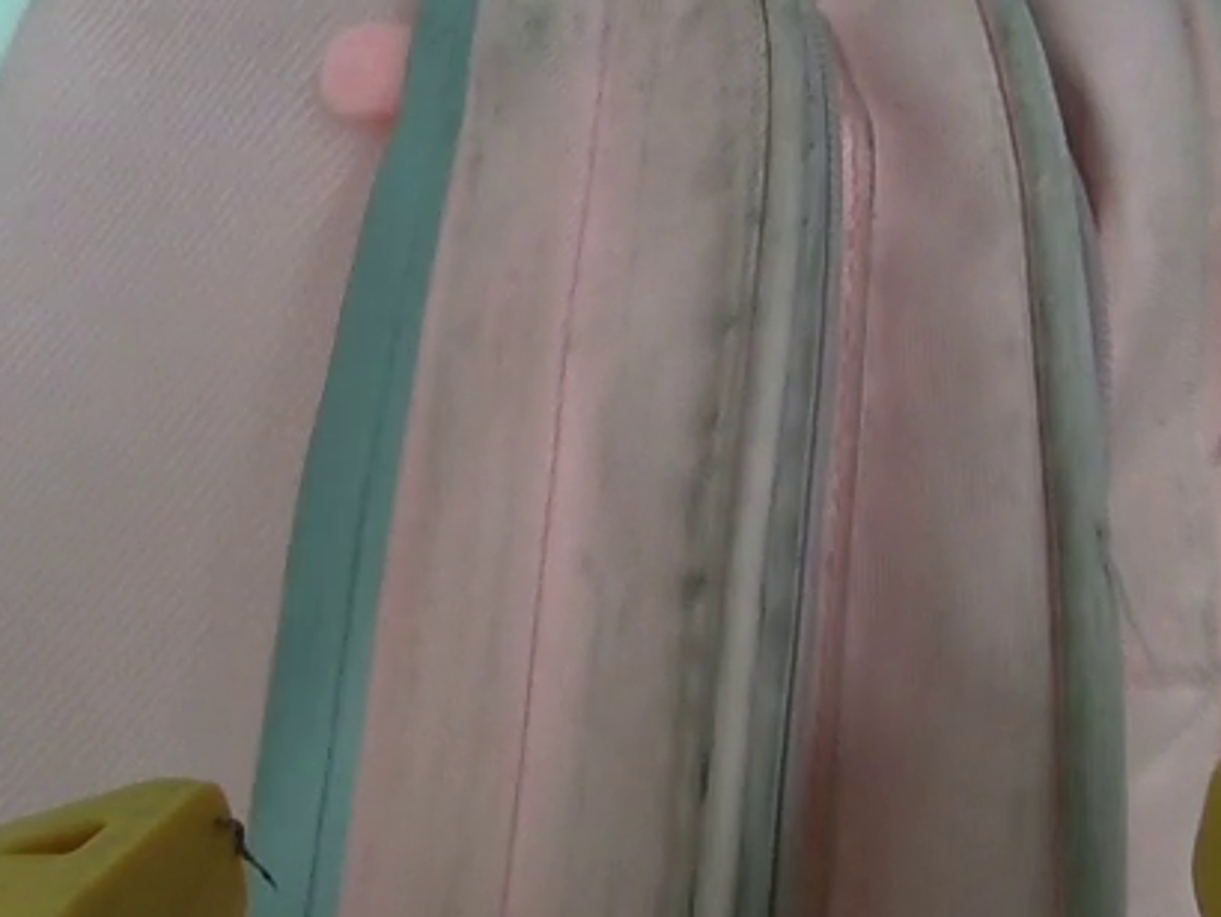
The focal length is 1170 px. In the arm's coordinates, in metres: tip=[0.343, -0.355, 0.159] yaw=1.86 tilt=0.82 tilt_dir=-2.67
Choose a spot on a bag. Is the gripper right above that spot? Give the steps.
Bag: at (474, 314)
Spot straight below the gripper: (743, 817)
Gap right in the picture ≈ -0.032 m
Gap up in the picture ≈ 0.057 m
Picture right, in the arm's axes = (cos(yaw), sin(yaw)) = (cos(1.86), sin(1.86)) = (-0.285, 0.958)
Picture up, in the arm's axes = (-sin(yaw), cos(yaw)) = (-0.958, -0.285)
Move = gap right × picture right + gap up × picture up = -0.032 × (-0.285, 0.958) + 0.057 × (-0.958, -0.285) = (-0.045, -0.047) m
Goal = tip + move = (0.343, -0.355) + (-0.045, -0.047) = (0.298, -0.402) m
Distance to move = √((-0.045)² + (-0.047)²) = 0.065 m
Lined up (within 0.02 m)? 0.065 ≥ 0.02, so no
